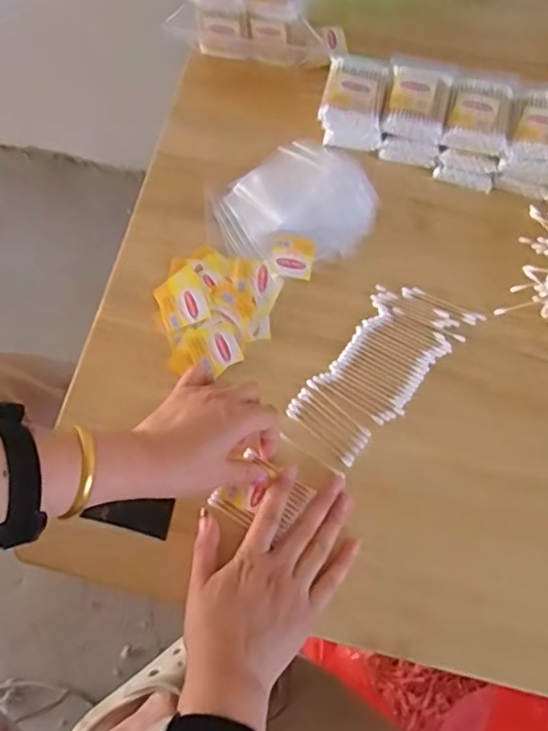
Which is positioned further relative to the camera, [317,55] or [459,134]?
[317,55]

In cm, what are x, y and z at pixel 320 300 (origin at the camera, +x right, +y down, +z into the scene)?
(4.4, -6.2, 59.7)

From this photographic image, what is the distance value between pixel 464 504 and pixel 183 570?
0.238 metres

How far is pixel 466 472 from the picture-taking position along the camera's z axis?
545 mm

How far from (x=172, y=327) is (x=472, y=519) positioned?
31.0 centimetres

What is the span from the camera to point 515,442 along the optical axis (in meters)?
0.556

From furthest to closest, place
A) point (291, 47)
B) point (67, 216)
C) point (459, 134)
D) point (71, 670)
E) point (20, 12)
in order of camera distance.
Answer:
point (20, 12) → point (67, 216) → point (71, 670) → point (291, 47) → point (459, 134)

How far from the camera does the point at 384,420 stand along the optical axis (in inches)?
21.83

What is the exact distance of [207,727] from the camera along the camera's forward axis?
1.275 ft

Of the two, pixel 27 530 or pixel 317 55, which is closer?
pixel 27 530

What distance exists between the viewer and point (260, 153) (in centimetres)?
65.4

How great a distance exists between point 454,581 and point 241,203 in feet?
1.295

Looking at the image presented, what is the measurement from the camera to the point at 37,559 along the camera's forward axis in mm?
506

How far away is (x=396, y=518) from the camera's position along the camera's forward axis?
1.720 ft

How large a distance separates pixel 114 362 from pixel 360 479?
0.794 ft

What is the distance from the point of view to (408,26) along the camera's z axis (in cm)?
74.7

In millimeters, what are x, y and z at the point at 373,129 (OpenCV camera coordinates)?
(96, -229, 605)

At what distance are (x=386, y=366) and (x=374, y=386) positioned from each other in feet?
0.075

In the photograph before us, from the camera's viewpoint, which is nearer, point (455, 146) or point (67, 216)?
point (455, 146)

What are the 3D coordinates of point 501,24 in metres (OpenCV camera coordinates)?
(0.267, -0.401, 0.740)

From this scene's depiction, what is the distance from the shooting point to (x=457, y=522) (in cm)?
52.6

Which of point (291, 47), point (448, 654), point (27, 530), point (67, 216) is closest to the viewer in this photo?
point (27, 530)

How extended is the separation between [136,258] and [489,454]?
14.81 inches
